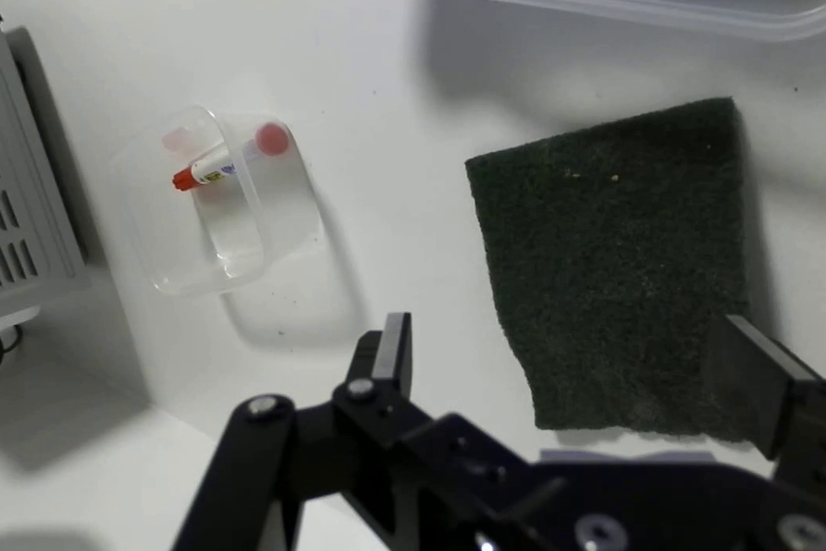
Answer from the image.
Comparing the bench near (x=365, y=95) and the black fabric, the smaller distance from the camera belongs to the black fabric.
The bench lies at a distance from the black fabric near (x=616, y=253) of about 164 mm.
The real-world width of the black fabric is close to 125 mm.
